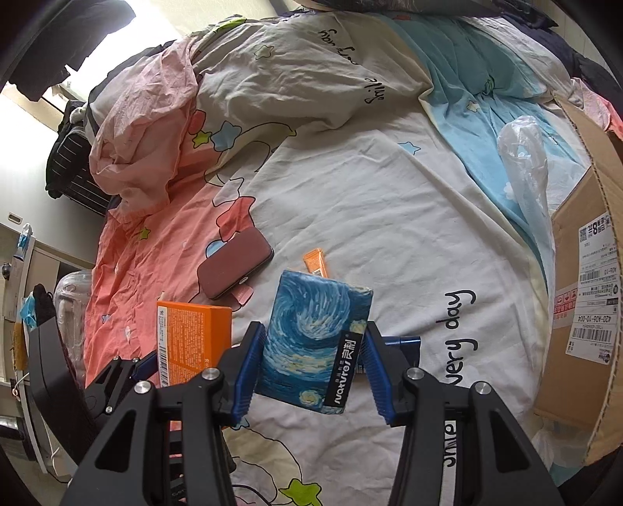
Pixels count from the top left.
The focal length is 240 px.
Question: Which is at a greater distance from the camera, the blue swirl-print tissue pack near x=315, y=342 or the surface at x=507, y=352?
Answer: the surface at x=507, y=352

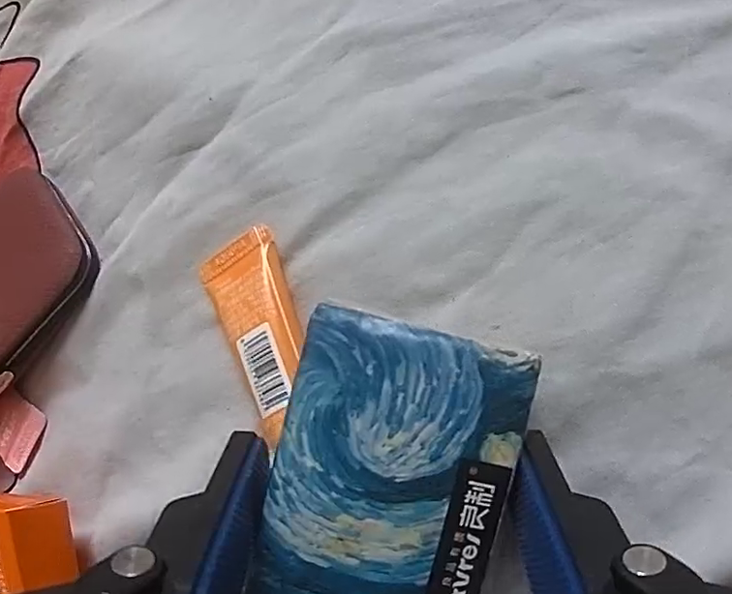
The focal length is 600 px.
Question: Which is at a greater distance from the camera, the wrinkled cartoon-print cotton bedsheet near x=530, y=97 or the surface at x=672, y=451?
Answer: the wrinkled cartoon-print cotton bedsheet near x=530, y=97

